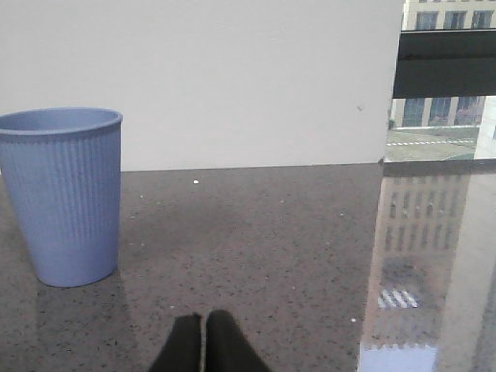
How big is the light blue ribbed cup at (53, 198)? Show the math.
True span ≈ 12.4 cm
Edge pixels: (53, 108), (53, 285)
Span in pixels = 285 - 108 = 177 px
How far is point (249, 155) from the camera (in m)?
0.57
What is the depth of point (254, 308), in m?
0.29
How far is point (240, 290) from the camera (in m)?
0.31
